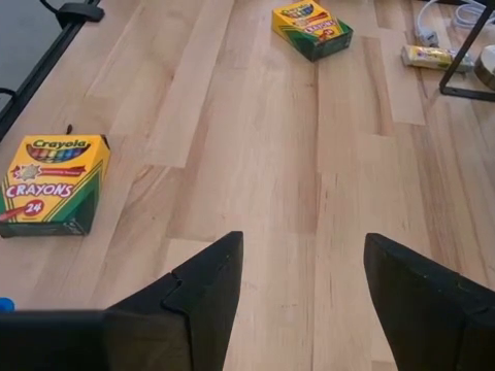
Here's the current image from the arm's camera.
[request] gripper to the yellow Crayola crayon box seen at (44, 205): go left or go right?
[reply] Left.
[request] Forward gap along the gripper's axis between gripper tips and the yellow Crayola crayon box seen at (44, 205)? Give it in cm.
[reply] About 16.2 centimetres.
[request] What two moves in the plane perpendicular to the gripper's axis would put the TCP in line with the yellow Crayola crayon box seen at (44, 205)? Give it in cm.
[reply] Left 21.0 centimetres, down 5.8 centimetres.
